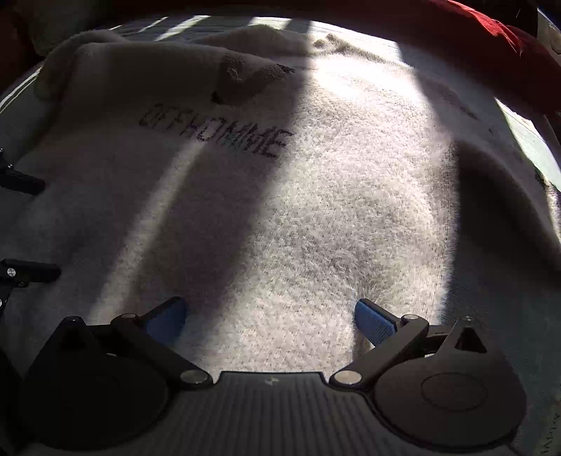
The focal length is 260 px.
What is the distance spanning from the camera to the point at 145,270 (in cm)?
15.4

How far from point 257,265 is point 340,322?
5.9cm

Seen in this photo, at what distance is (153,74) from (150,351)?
0.28m

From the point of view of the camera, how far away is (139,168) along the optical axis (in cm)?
19.3

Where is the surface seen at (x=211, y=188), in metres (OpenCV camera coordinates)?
(-0.043, -0.037, 0.181)

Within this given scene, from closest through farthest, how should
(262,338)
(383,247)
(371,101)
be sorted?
(262,338)
(383,247)
(371,101)

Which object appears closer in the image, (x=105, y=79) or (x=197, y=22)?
(x=105, y=79)

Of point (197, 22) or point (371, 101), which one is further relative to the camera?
point (197, 22)

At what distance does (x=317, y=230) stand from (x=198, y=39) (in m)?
0.33

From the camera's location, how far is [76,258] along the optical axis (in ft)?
0.52

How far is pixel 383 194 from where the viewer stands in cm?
17.5

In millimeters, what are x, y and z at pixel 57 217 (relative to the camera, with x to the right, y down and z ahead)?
(-188, -21, 173)

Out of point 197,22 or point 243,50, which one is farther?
point 197,22

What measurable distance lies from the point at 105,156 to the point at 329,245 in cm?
21.3

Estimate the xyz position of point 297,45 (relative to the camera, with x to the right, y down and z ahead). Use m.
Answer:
(0.037, -0.274, 0.292)

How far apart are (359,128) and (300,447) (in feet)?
0.75

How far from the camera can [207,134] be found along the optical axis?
0.21 meters

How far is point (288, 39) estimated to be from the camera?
292 mm

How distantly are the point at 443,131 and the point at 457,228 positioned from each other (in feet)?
0.35

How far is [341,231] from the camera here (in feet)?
0.54

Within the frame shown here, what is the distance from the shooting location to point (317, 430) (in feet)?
0.13

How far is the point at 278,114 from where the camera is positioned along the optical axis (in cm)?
21.4

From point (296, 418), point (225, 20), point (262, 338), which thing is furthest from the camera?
point (225, 20)
